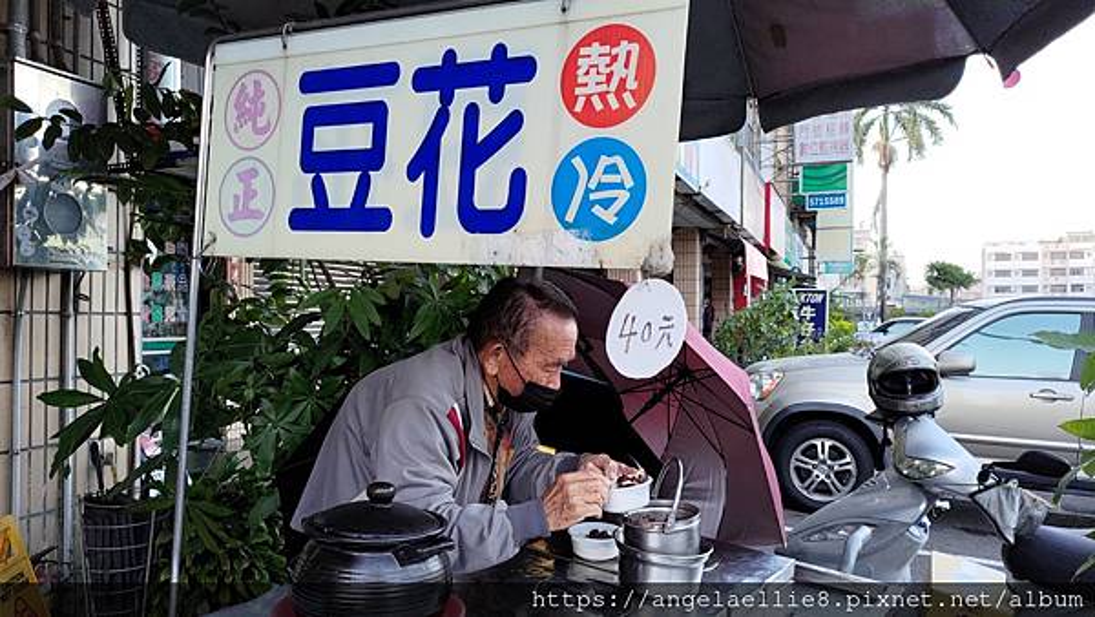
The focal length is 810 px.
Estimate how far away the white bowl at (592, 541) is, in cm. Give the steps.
Opposite edges: (569, 541), (617, 541)
True size ≈ 14.2 cm
Apparent size = 617 - 569 = 48 px
Distance = focal length · true size / apparent size = 810 · 14.2 / 48 = 239.6 cm
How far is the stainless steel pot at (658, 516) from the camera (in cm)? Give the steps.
Opposite edges: (674, 459), (674, 556)
True size ≈ 23.8 cm
Apparent size = 556 - 459 = 97 px
Distance = focal length · true size / apparent size = 810 · 23.8 / 97 = 198.7 cm
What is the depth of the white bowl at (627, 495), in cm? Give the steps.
Opposite edges: (605, 502), (650, 493)
True size ≈ 13.1 cm
Apparent size = √((650 - 605)² + (502 - 493)²) = 46 px
Distance = focal length · true size / apparent size = 810 · 13.1 / 46 = 230.7 cm
